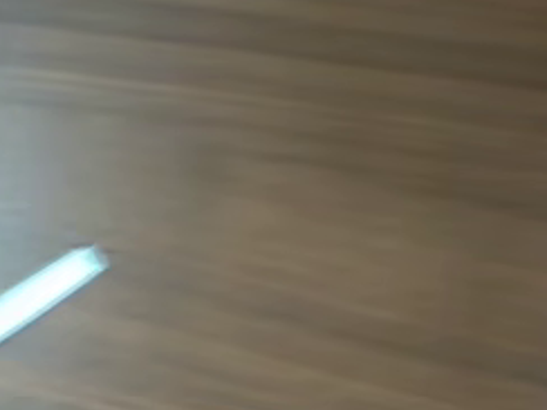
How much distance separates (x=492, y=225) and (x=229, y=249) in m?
0.084

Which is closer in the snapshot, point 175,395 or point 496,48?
point 175,395

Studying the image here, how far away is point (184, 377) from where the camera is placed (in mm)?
231

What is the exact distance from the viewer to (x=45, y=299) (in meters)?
0.228

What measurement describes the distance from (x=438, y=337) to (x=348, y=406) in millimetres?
36

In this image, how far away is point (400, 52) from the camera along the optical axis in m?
0.251

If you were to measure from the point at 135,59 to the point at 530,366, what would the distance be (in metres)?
0.161

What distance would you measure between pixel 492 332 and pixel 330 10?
117mm

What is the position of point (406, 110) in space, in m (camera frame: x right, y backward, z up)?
(0.042, -0.248, 0.031)

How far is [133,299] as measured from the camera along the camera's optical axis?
234 millimetres

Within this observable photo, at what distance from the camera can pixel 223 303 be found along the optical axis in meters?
0.235

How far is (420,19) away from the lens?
0.253 m

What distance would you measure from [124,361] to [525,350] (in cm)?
12.7

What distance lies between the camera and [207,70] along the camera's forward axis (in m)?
0.246

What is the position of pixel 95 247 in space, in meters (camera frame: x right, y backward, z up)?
(-0.059, -0.235, -0.014)

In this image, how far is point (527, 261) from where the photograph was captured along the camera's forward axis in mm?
244

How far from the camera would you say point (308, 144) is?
0.244 meters

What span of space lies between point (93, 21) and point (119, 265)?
0.085 m

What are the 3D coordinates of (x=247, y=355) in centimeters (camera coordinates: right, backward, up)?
(-0.9, -23.4, -4.8)
